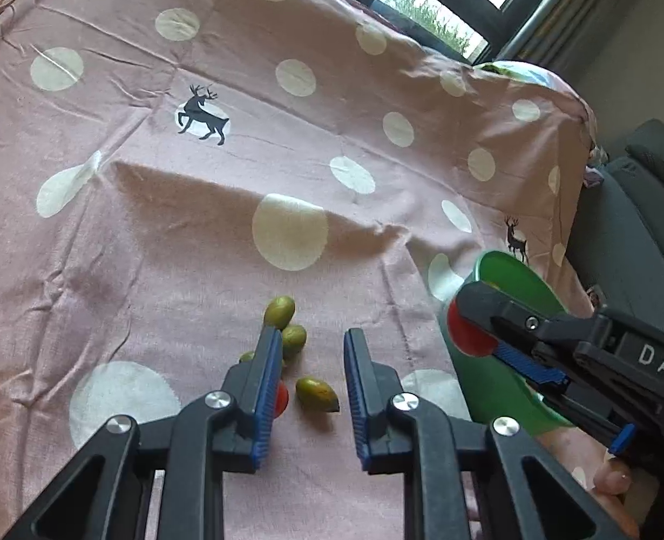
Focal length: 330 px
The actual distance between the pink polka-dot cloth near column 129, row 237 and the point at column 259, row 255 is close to 10.1 cm.
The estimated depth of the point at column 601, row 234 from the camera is 65.3 cm.
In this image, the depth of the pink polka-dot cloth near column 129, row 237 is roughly 19.8 cm.
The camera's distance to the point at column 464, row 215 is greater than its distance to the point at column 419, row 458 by 46.6 cm.
